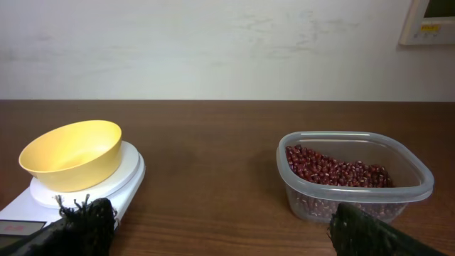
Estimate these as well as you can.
Question: Suppose the picture is shown in a mirror. Does the scale at pixel <30, 212> then appear on the right?
Answer: yes

Question: Would swinging the camera right bring the pale-yellow bowl at pixel <72, 157> closer to the middle of the image?
Answer: no

